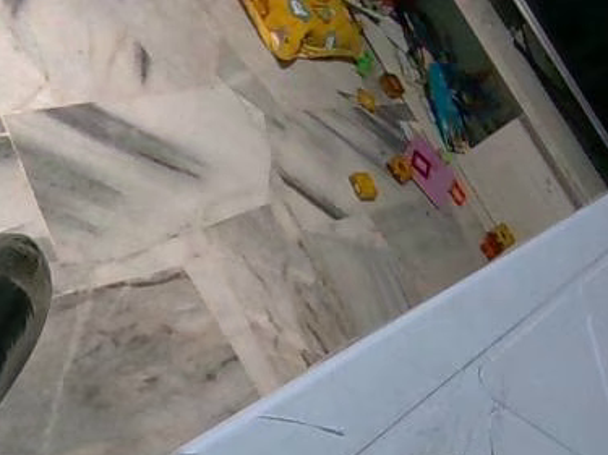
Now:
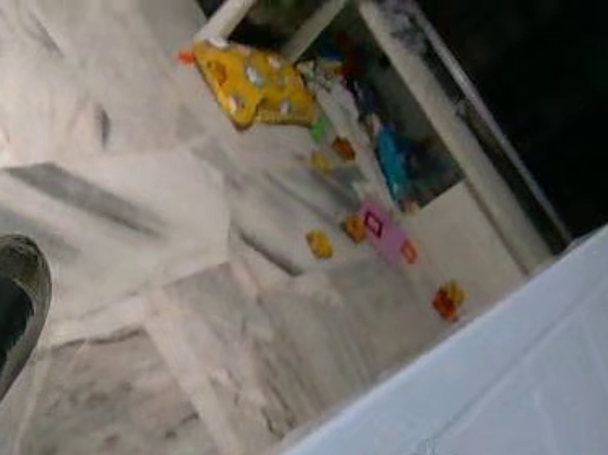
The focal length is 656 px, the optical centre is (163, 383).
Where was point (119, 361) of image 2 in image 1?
[159, 304]
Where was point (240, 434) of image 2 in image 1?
[280, 378]
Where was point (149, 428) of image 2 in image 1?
[189, 370]
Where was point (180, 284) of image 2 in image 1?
[221, 226]
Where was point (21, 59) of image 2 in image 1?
out of view
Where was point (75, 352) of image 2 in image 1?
[116, 294]
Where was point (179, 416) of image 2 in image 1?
[218, 359]
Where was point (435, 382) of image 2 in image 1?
[484, 298]
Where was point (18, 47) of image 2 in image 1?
out of view
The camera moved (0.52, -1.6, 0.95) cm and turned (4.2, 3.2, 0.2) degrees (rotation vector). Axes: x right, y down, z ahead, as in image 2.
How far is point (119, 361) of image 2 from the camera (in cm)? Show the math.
Match in image 1: (159, 304)
Lens distortion: small
With the camera's turn undone = (159, 304) rotated by (-4.2, -3.2, -0.2) degrees = (122, 352)
Parallax in y = 352 − 361 = -9 px, too small to triangulate
Depth by eye ≈ 112.4 cm
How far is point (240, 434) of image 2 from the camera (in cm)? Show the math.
Match in image 1: (280, 378)
Lens distortion: small
With the camera's turn undone = (280, 378) rotated by (-4.2, -3.2, -0.2) degrees = (243, 426)
Parallax in y = 426 − 434 = -8 px, too small to triangulate
Depth by eye ≈ 122.3 cm
